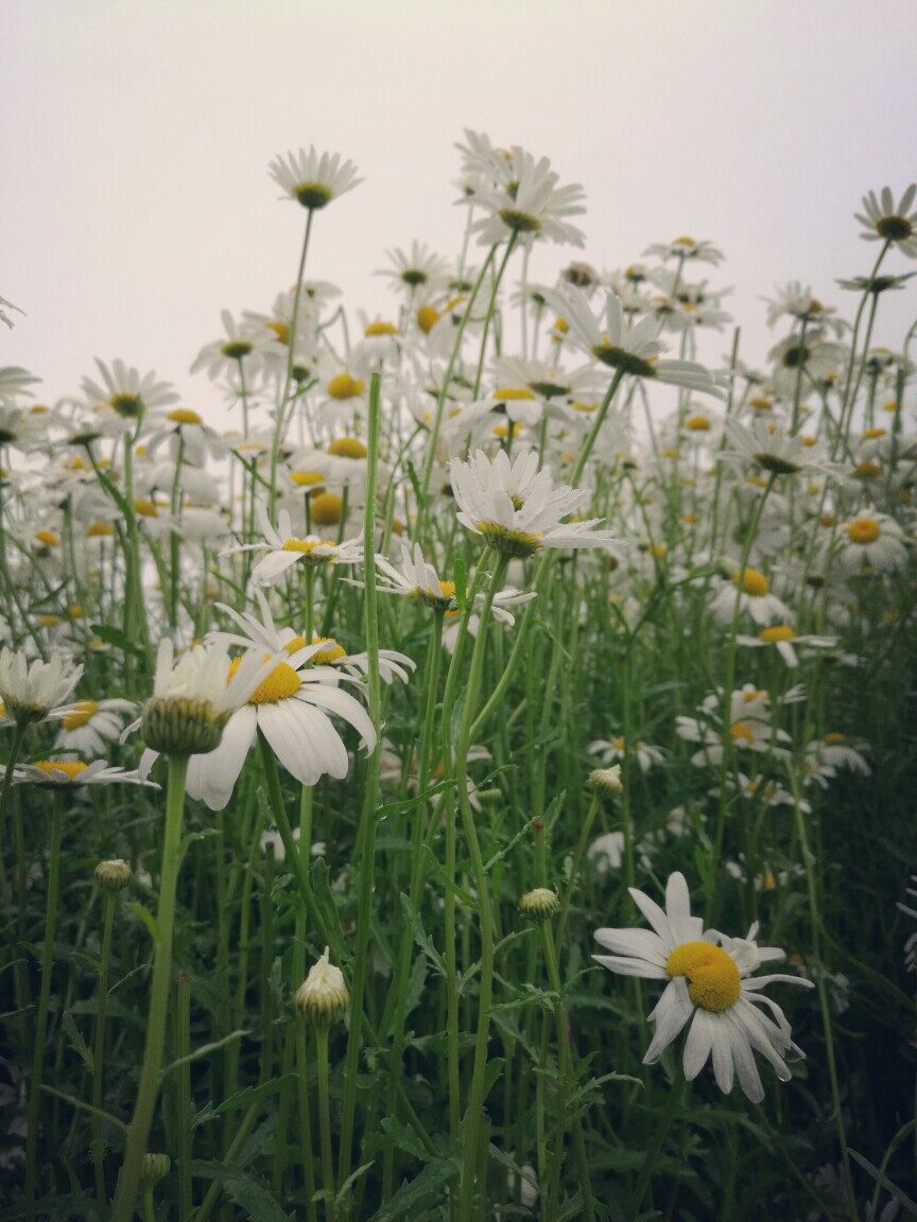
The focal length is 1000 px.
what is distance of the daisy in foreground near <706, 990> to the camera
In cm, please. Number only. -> 25.6
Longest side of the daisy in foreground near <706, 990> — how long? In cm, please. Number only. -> 6.3
